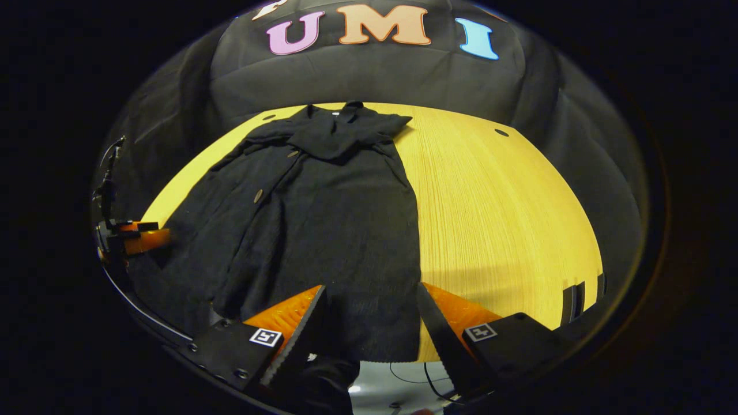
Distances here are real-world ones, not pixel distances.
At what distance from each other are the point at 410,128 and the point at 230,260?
0.438m

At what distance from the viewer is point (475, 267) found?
0.158 meters

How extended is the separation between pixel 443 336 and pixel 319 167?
0.274 meters

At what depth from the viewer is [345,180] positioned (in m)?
0.244

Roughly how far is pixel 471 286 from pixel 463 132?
42.7cm

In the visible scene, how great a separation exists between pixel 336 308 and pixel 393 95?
0.772m

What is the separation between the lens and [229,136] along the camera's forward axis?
0.432 m

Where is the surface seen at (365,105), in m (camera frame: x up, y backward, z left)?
(0.471, -0.539, -0.002)

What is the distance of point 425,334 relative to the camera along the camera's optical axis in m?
0.123

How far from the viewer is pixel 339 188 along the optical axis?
0.768 feet

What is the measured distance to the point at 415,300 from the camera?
5.62 inches

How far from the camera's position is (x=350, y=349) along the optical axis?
117mm

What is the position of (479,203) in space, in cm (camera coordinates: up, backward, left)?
(3.2, -21.2, -14.8)

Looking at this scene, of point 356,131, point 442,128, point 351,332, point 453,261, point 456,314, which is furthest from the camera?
point 442,128

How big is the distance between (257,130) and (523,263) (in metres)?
0.543

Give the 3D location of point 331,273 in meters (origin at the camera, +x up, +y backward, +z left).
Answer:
(-0.048, -0.161, 0.029)

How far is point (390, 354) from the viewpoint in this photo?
113 mm

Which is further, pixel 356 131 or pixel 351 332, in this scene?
pixel 356 131

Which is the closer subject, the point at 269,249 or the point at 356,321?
the point at 356,321

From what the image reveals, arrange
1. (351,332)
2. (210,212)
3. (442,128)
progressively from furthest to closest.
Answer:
1. (442,128)
2. (210,212)
3. (351,332)

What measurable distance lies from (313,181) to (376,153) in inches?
4.55

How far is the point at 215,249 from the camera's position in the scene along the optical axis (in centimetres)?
16.7

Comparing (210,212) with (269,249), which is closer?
(269,249)
